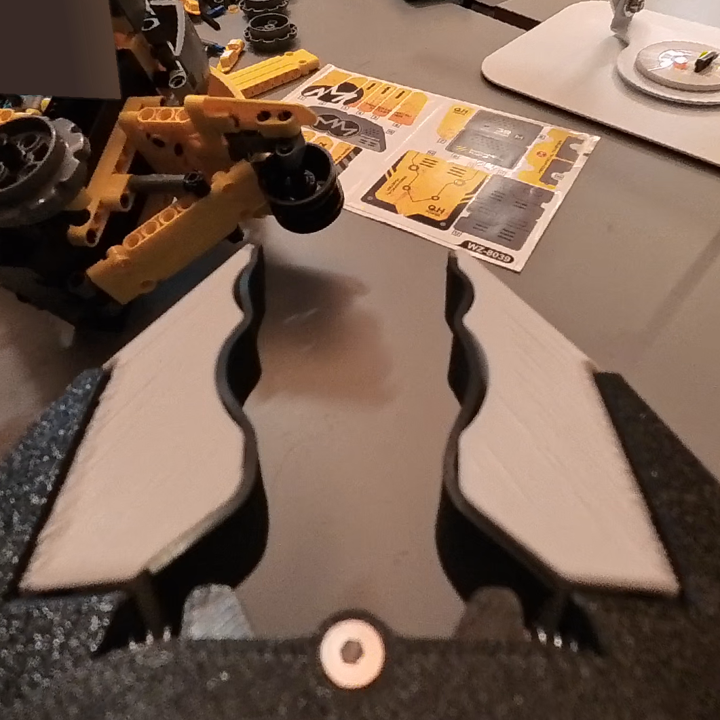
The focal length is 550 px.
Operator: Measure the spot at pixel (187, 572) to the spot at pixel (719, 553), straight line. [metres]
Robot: 0.063 m
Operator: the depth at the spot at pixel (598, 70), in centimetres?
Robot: 34.7 cm
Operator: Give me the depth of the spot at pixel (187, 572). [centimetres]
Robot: 6.8 cm
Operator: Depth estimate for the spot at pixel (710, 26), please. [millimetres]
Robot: 382 mm
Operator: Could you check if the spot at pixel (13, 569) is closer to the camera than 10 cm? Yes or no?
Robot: yes
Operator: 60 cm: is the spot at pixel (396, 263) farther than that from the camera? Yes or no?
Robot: no
